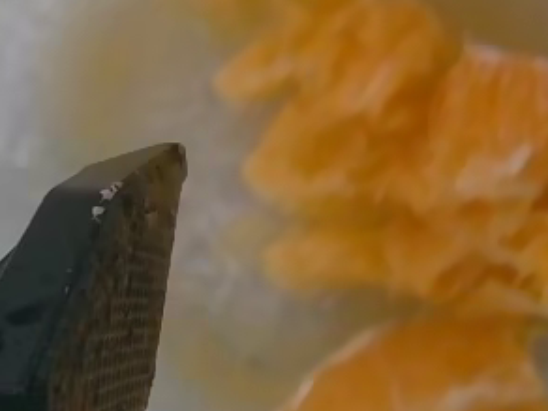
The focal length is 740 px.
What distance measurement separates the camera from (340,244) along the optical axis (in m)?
0.138

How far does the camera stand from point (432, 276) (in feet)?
0.430

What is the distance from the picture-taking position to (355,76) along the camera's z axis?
131 millimetres

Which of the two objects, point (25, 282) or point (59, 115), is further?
point (59, 115)

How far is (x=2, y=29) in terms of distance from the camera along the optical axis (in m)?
0.156

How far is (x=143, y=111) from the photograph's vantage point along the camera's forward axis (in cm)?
15.2

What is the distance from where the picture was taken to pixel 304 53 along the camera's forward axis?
13.7cm

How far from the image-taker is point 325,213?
138 mm

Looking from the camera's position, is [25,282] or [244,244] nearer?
[25,282]

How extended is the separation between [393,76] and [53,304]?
0.264 ft

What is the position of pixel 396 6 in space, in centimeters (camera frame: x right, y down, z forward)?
(2.3, -3.7, 13.4)

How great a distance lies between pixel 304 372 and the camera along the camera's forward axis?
0.485ft

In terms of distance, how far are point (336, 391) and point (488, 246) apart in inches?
1.41

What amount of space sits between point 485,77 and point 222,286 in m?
0.065

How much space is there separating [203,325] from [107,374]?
7.7 cm

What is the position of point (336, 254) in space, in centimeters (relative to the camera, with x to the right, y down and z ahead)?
(1.2, 0.9, 13.9)

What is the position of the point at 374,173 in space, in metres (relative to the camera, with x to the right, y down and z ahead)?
(0.018, -0.006, 0.133)

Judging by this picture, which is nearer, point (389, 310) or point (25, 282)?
point (25, 282)

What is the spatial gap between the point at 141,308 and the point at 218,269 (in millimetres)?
61

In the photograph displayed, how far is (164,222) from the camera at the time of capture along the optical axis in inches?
4.07

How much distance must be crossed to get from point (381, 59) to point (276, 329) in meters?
0.056
